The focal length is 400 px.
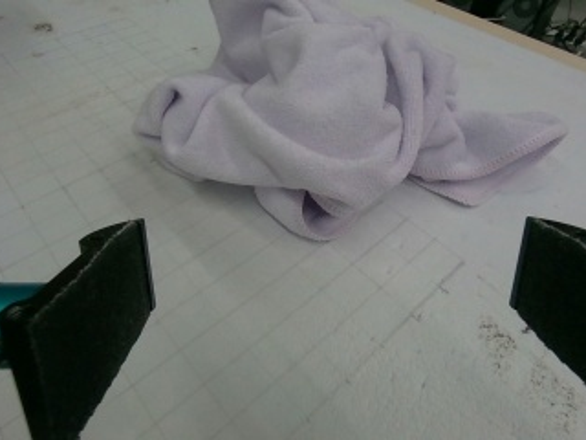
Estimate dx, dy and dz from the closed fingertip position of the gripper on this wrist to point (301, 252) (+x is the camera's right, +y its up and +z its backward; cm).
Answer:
(-0.3, -0.9, -10.6)

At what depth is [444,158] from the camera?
24.7cm

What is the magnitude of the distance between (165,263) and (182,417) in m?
0.08

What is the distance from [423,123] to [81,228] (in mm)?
202

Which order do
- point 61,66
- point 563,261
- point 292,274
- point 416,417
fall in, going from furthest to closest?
point 61,66, point 292,274, point 416,417, point 563,261

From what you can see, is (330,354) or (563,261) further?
(330,354)

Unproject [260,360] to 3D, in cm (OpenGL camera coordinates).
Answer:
(-1.4, -6.3, -17.9)

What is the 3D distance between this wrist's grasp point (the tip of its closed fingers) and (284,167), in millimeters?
93

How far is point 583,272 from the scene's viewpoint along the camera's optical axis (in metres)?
0.07

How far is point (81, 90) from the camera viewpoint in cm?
31.0

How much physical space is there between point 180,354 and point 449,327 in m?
0.13

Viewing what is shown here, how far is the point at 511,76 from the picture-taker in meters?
0.36

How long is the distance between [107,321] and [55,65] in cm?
34.6

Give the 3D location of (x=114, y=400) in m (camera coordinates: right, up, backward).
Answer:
(-0.076, -0.077, -0.167)

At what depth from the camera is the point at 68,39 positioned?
0.37 m

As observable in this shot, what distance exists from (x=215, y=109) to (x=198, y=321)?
0.365ft

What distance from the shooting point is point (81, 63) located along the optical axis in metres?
0.34

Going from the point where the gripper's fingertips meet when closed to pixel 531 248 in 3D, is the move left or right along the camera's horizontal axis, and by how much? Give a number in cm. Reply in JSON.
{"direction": "right", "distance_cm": 4.5}

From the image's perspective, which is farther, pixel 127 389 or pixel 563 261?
pixel 127 389

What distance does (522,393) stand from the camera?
172 millimetres

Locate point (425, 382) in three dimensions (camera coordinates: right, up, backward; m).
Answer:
(0.058, -0.071, -0.174)

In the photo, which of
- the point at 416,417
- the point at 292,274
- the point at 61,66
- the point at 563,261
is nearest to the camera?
the point at 563,261

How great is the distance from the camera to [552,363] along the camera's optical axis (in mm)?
183

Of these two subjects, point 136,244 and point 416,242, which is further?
point 416,242

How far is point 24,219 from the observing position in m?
0.23

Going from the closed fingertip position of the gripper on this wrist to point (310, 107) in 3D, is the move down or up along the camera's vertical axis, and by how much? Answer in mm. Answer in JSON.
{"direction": "up", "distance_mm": 64}

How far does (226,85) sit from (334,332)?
0.15 m
